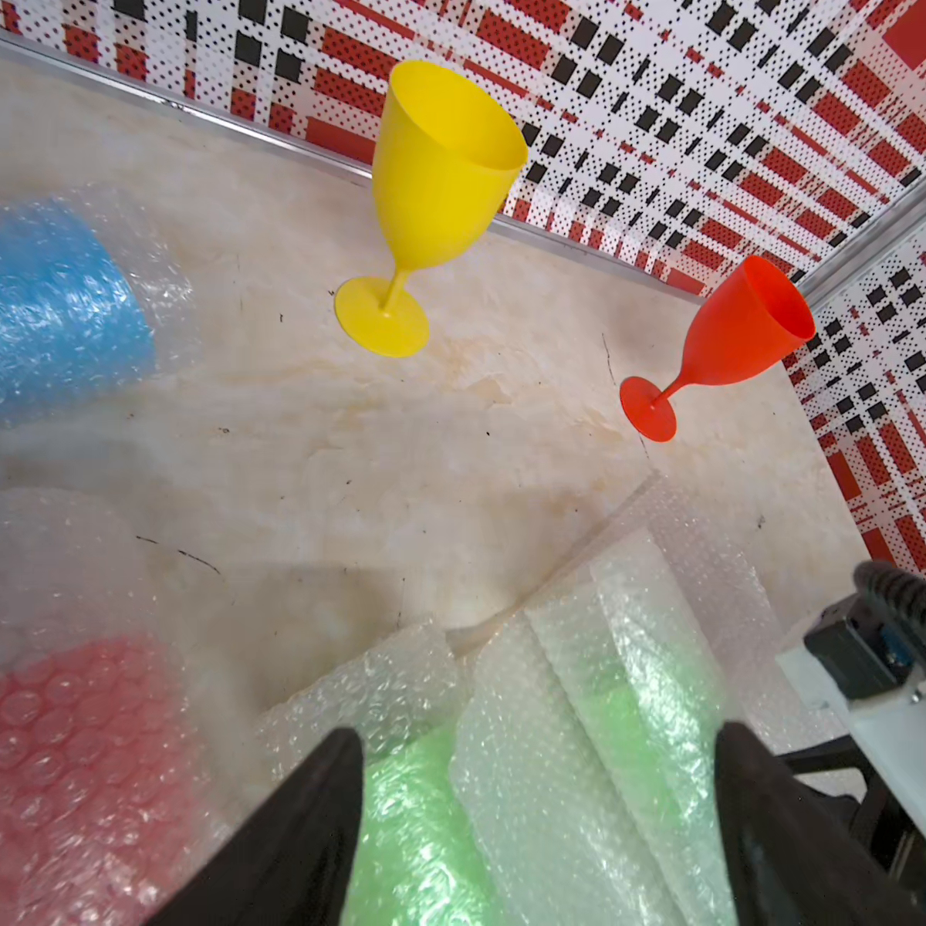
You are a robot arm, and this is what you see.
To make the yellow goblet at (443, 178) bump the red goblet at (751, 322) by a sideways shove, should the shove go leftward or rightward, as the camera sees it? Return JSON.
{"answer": "rightward"}
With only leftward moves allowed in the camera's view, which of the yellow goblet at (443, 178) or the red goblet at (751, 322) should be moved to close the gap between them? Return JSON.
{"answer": "the red goblet"}
